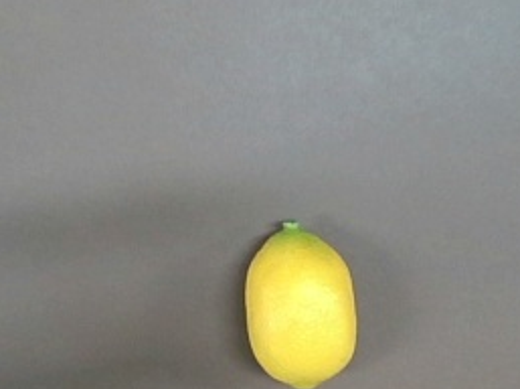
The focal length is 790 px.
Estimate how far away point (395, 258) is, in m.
0.462
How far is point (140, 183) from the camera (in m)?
0.454
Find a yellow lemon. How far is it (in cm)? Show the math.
Pixel: (300, 306)
Edge pixels: (243, 309), (356, 302)
Size in the image = √((356 - 243)² + (309 - 302)²) = 113 px
True size ≈ 6.2 cm
Depth = focal length · true size / size in the image = 790 · 6.2 / 113 = 43.3 cm
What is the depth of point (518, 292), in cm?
46.6
